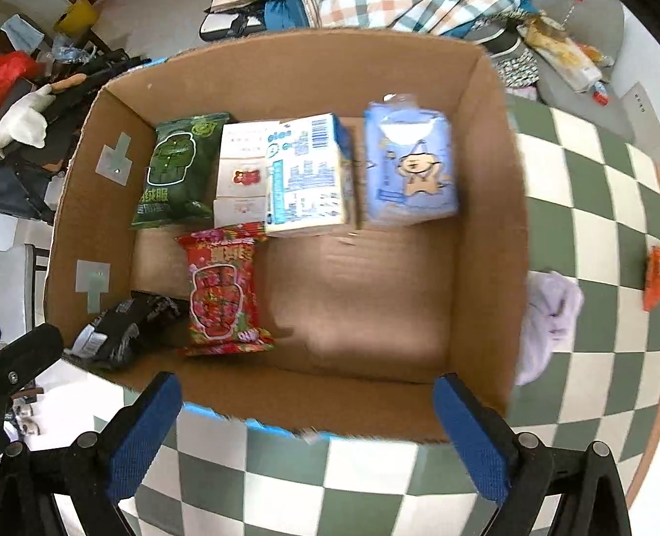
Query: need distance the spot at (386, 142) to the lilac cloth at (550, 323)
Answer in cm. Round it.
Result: 20 cm
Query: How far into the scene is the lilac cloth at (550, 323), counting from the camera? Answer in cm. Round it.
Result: 20 cm
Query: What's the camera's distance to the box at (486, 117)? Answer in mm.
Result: 178 mm
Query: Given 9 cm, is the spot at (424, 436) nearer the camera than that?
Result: No
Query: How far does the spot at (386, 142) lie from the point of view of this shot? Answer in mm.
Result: 234 mm
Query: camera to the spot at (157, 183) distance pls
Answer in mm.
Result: 231 mm
